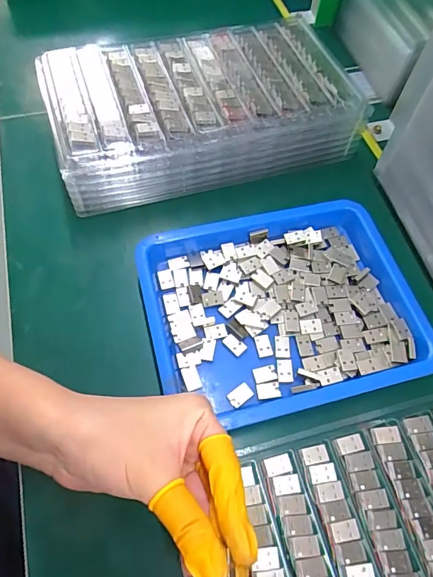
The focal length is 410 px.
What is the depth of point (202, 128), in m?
0.40
